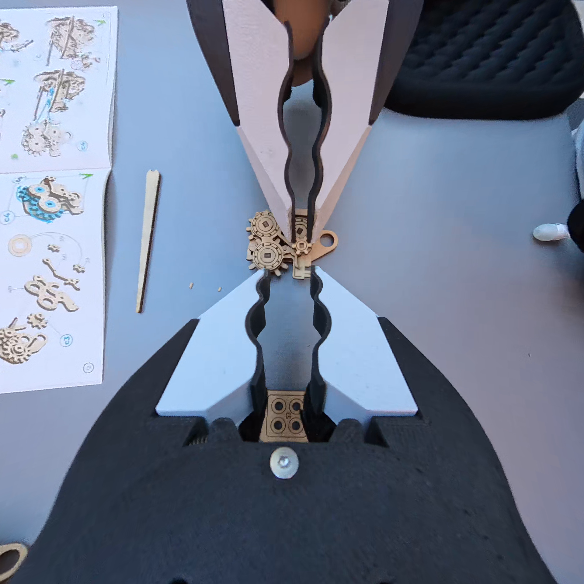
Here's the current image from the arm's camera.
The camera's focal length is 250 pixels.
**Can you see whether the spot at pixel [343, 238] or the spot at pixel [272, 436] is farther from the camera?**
The spot at pixel [343, 238]

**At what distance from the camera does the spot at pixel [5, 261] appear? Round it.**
16cm

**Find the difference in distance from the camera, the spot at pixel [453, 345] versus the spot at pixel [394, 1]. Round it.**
7cm

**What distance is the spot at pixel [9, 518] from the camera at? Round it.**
14cm

